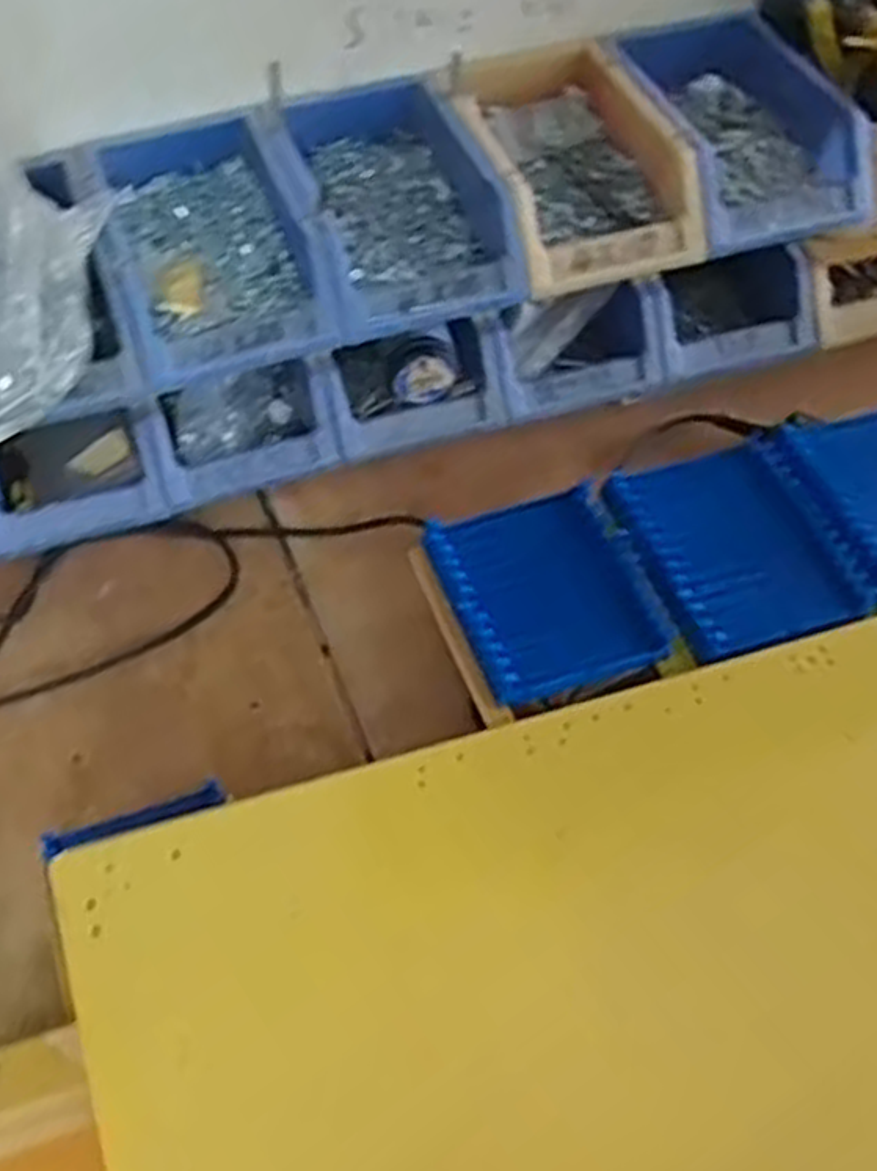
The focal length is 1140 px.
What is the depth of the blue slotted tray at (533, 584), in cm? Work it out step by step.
Edges: (512, 506), (600, 687)
Real size ≈ 11.4 cm
Apparent size = sqrt((600 - 512)^2 + (687 - 506)^2) = 201 px
Distance = focal length * real size / apparent size = 1140 * 11.4 / 201 = 64.7 cm
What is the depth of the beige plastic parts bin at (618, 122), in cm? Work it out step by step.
Edges: (542, 46), (640, 278)
Real size ≈ 16.8 cm
Apparent size = sqrt((640 - 542)^2 + (278 - 46)^2) = 252 px
Distance = focal length * real size / apparent size = 1140 * 16.8 / 252 = 76.0 cm
